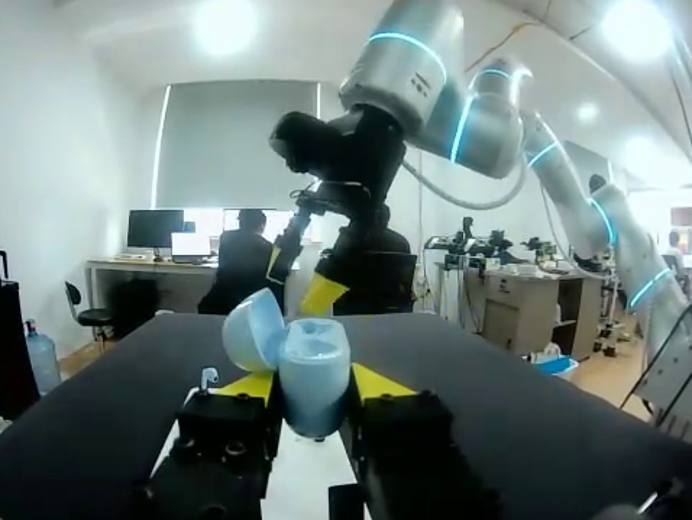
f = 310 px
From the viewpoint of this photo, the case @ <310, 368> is 0.10 m away.
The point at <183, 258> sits 2.09 m from the camera.
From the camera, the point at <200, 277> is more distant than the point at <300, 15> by 0.79 m.
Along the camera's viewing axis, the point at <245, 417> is 0.07 m out.
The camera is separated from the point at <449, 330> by 0.61 m.
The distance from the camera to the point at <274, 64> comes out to 2.28 m.
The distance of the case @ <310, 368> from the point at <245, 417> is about 0.03 m.
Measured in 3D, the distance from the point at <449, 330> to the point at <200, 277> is 2.33 m.
